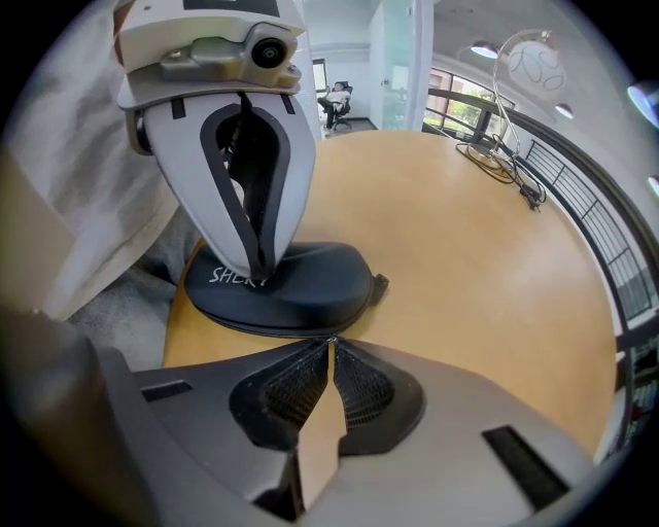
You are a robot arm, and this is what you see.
What's the spatial distance between the surface at (241, 337) and the case at (308, 284)?
Options: 27 millimetres | 52 millimetres | 185 millimetres | 98 millimetres
=> 98 millimetres
Does the surface at (344, 336) appear closer to the camera than the case at (308, 284) in this picture?
Options: No | Yes
=> No
Depth reading at the surface at (446, 332)?
Options: 108 millimetres | 226 millimetres
=> 108 millimetres
What's the distance to the surface at (208, 281) from the camera position?
Options: 168 millimetres | 91 millimetres | 49 millimetres
=> 91 millimetres
Kindly provide the distance between the surface at (208, 281) and the surface at (344, 336).
Options: 159 millimetres | 331 millimetres | 229 millimetres | 110 millimetres
=> 110 millimetres
Work out how far the surface at (216, 172) is from the camera's viewpoint.
Options: 66 millimetres | 106 millimetres
=> 66 millimetres
